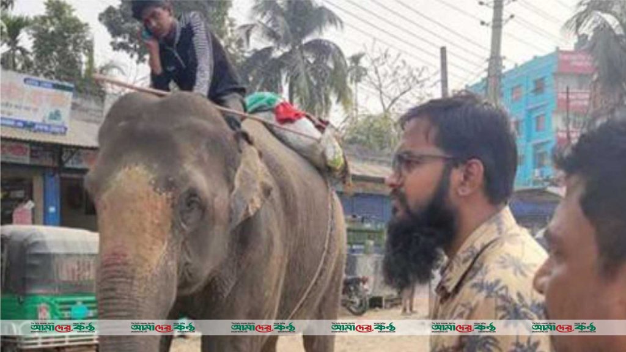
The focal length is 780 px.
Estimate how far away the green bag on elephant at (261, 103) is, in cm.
543.0
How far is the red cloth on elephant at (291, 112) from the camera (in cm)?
538.3
